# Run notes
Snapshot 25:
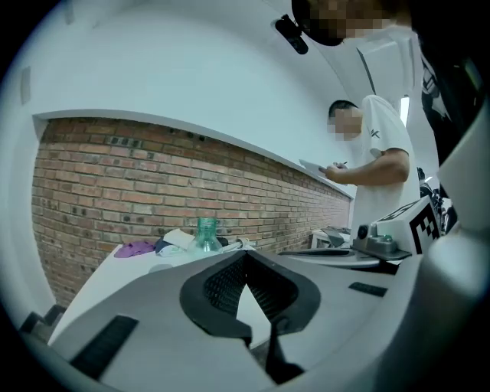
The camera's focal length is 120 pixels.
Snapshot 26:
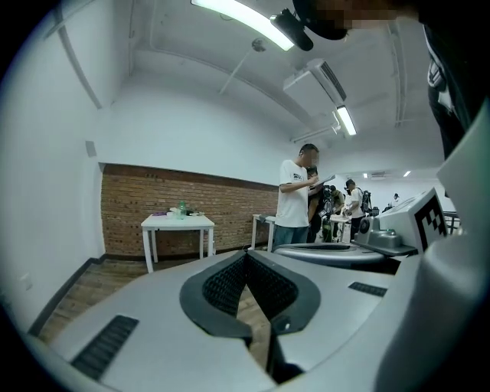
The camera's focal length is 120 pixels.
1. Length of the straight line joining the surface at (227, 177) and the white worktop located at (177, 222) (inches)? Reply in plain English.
That's roughly 44.8 inches.
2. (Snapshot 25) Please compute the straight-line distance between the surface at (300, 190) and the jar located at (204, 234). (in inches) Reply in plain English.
Around 45.1 inches.
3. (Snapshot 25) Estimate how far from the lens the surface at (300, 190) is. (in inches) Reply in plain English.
I'd estimate 46.8 inches.
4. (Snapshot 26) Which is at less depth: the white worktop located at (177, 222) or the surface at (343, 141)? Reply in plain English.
That would be the white worktop located at (177, 222).
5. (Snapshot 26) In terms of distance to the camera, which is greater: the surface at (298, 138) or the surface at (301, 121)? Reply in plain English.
The surface at (298, 138) is further.
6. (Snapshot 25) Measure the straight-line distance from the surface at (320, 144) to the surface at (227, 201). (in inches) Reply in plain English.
55.1 inches
